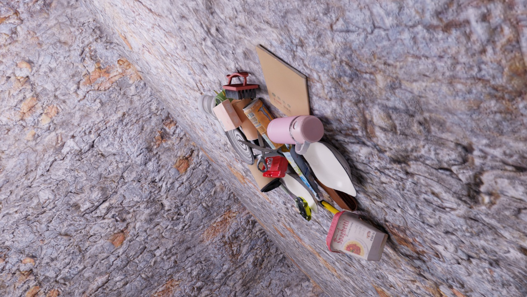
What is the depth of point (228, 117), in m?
1.12
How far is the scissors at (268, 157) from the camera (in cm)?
112.8
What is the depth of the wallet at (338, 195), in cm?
103.4
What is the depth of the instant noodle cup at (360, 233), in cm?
100.5
